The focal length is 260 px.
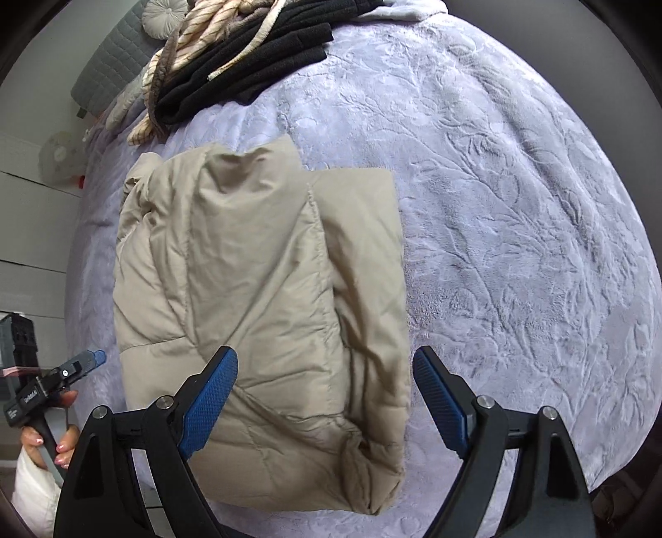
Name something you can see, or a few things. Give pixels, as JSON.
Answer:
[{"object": "cream striped garment", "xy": [194, 37]}]

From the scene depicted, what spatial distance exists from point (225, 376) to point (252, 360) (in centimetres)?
3.9

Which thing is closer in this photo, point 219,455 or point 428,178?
point 219,455

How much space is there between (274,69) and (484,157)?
13.06 inches

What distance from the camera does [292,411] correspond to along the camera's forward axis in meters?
0.127

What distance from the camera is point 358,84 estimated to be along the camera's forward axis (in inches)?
9.27

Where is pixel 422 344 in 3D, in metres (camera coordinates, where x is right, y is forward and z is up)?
(0.075, 0.183, -0.047)

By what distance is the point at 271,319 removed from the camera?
0.134m

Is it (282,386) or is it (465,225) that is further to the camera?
(465,225)

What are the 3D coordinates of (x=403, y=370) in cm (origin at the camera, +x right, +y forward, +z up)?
(4.5, 13.3, -4.9)

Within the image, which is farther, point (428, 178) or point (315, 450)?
point (428, 178)

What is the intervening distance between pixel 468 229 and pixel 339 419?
0.167 m

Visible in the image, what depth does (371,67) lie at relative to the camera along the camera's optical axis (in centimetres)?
22.9

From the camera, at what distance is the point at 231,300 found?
13.8cm

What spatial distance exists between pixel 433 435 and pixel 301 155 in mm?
297

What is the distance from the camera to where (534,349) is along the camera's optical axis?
13.9 cm

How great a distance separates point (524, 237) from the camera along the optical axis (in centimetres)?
15.5

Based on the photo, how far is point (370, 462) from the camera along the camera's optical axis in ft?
0.416
